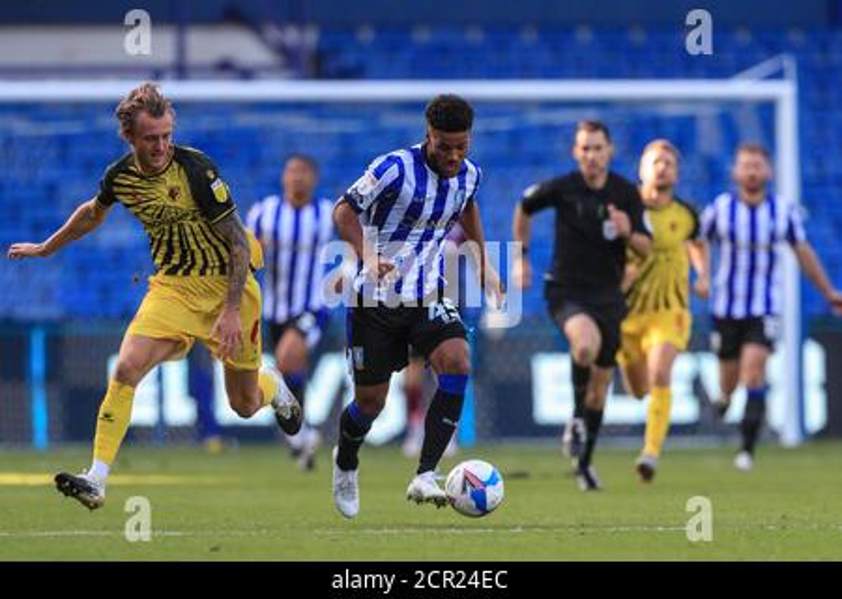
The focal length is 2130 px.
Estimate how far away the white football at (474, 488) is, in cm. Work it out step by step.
Endpoints: (444, 488), (505, 488)
Actual span ≈ 26.3 cm
Span in the image = 505 − 444 = 61 px
Depth = focal length × actual span ÷ span in the image = 2130 × 26.3 ÷ 61 = 918.3 cm
